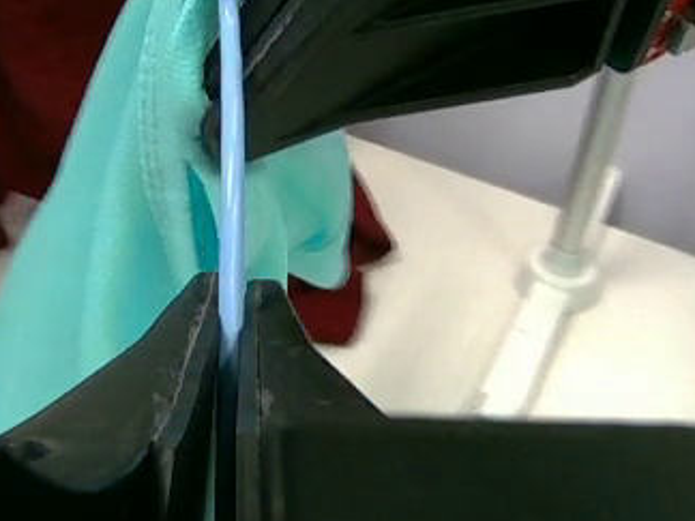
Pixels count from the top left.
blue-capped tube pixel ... Not in frame
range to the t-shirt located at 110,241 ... 0.18 m
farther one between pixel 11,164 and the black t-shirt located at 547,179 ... No black t-shirt in view
